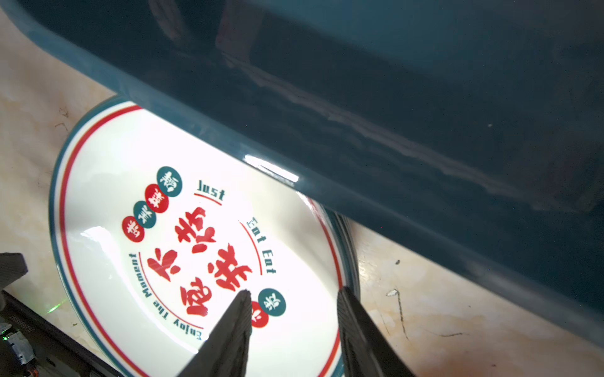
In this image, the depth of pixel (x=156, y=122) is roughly 5 inches.
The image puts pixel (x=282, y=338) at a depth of 5 inches.
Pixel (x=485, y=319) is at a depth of 5 inches.
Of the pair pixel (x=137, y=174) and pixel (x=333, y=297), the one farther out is pixel (x=137, y=174).
